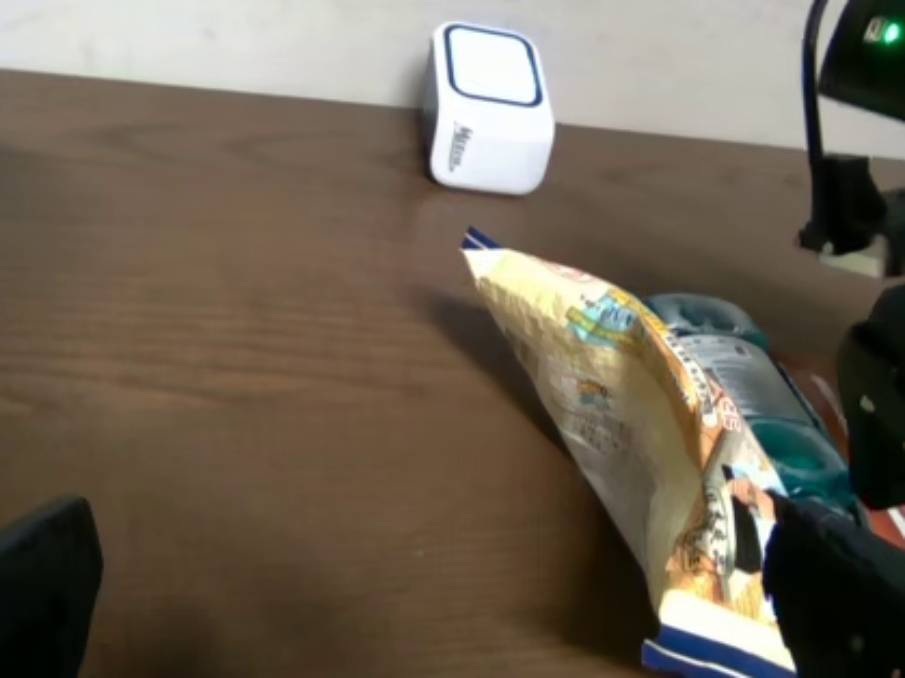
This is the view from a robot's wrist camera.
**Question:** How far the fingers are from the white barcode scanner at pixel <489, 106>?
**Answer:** 17.2 inches

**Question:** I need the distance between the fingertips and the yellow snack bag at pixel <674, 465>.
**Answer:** 6.4 inches

